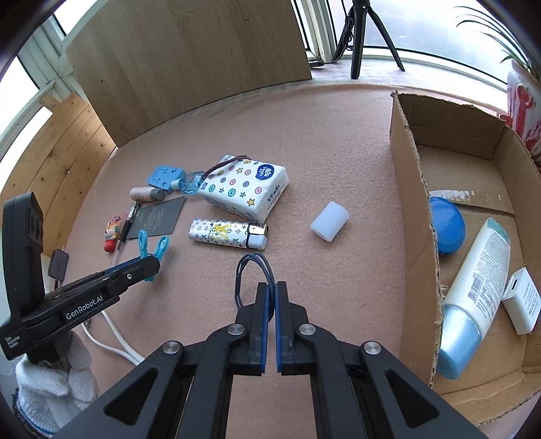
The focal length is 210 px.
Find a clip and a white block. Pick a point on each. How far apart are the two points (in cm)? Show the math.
Clip: pixel (143, 243), depth ≈ 17.1 cm
White block: pixel (329, 221), depth ≈ 16.2 cm
Gap across the image ≈ 16.7 cm
Depth gap = 17.1 - 16.2 = 0.9 cm
Straight-line distance = sqrt(gap across the image^2 + depth gap^2) = sqrt(16.7^2 + 0.9^2) = 16.7 cm
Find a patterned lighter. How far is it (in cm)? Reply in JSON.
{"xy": [228, 234], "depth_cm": 18.4}
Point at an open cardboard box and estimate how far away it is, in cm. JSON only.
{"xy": [410, 209], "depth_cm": 12.8}
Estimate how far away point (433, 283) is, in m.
0.08
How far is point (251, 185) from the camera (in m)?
0.18
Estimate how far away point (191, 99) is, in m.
0.35
